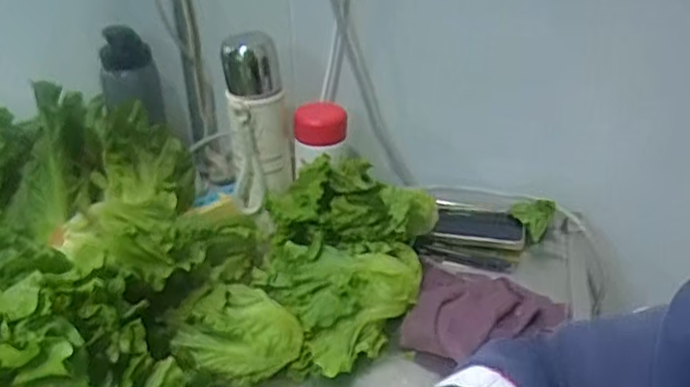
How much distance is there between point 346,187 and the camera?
29.42 inches

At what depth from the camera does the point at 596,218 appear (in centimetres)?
104.7

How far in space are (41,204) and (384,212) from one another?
1.179 ft

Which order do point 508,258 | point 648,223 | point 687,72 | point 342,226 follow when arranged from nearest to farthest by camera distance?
point 687,72, point 342,226, point 508,258, point 648,223

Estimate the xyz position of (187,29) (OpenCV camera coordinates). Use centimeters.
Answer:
(-20.9, -21.8, 86.8)

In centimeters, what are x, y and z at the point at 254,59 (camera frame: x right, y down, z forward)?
(-10.3, -15.2, 74.1)

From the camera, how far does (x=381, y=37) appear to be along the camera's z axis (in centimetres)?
81.9

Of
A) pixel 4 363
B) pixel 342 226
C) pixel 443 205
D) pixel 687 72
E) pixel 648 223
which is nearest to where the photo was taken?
pixel 4 363

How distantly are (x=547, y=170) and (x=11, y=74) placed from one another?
2.761 ft

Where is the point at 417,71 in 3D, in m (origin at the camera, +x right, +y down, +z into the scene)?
(0.090, -0.152, 0.810)

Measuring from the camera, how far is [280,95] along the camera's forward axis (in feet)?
2.531

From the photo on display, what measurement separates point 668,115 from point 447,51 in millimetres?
274

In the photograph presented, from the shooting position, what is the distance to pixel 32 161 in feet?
2.239

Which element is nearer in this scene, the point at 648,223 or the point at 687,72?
the point at 687,72

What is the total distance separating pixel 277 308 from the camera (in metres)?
0.629

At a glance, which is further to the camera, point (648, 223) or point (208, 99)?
point (648, 223)

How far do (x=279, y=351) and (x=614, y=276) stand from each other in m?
0.488

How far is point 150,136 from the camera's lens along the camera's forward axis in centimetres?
83.2

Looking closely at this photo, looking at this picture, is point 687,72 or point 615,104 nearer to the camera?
point 687,72

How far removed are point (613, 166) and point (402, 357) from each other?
43.8 centimetres

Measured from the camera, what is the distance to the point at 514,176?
929 mm

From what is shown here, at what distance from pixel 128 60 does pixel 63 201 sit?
24.7 cm

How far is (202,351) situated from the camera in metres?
0.593
